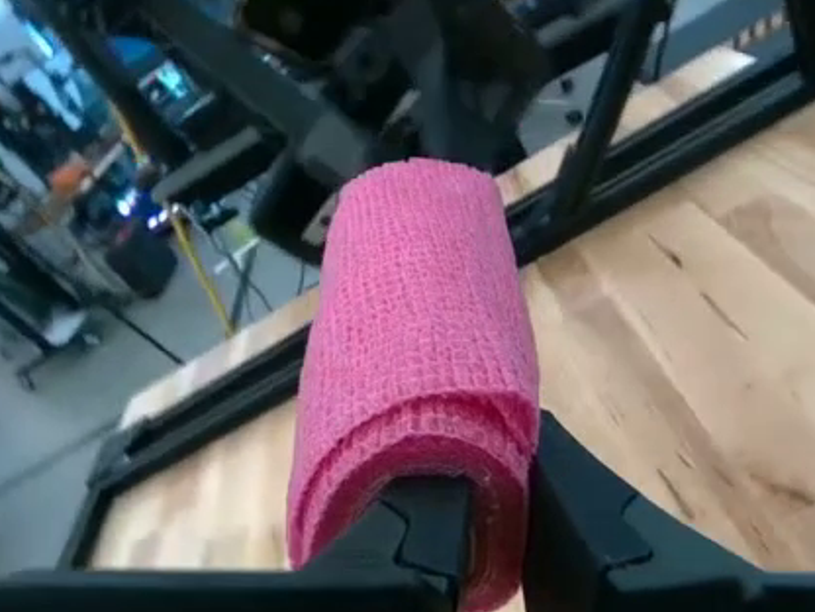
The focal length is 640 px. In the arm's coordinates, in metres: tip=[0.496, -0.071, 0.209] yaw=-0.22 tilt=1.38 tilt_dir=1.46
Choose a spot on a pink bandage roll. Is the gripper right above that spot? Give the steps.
Pink bandage roll: at (418, 387)
Where the gripper would land: (493, 444)
Gap right in the picture ≈ 0.000 m
Gap up in the picture ≈ -0.010 m, after correcting for the viewing angle (in raw pixels, the point is above the landing spot)
Picture right, in the arm's axes = (cos(yaw), sin(yaw)) = (cos(-0.22), sin(-0.22)) = (0.976, -0.218)
Picture up, in the arm's axes = (-sin(yaw), cos(yaw)) = (0.218, 0.976)
Move = gap right × picture right + gap up × picture up = 0.000 × (0.976, -0.218) + (-0.010) × (0.218, 0.976) = (-0.002, -0.010) m
Target = tip + move = (0.496, -0.071) + (-0.002, -0.010) = (0.494, -0.081) m
Distance to move = √((-0.002)² + (-0.010)²) = 0.010 m
Lined up (within 0.02 m)? 0.010 < 0.02, so yes
